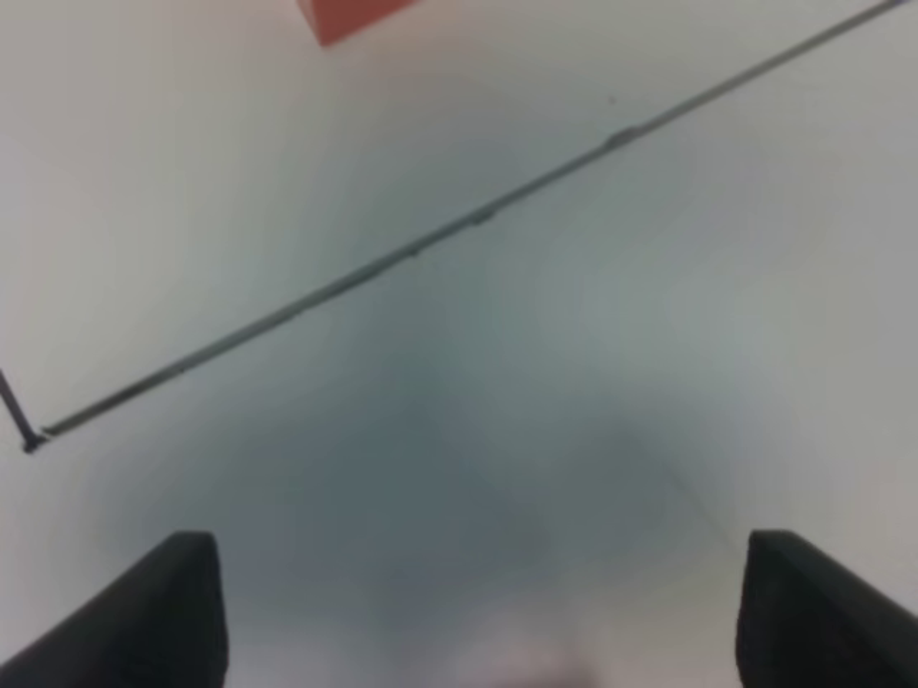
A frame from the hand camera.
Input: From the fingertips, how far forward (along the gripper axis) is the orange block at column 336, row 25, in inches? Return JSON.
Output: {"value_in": 4.0}
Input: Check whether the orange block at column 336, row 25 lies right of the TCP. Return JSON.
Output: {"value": false}
